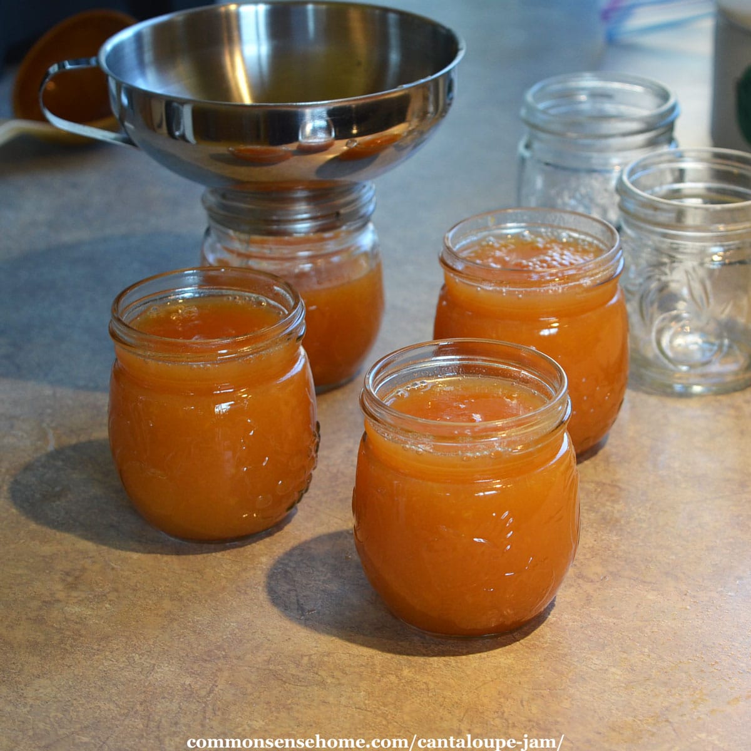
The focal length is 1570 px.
How much is the width of the glass jar filled with orange jam @ 465,485?
7.3 cm wide.
From end to end, how long is the jar rim @ 451,367?
Somewhere around 6.8 cm.
Tell me how long the glass jar base @ 489,634 is, end to end.
around 5.1 cm
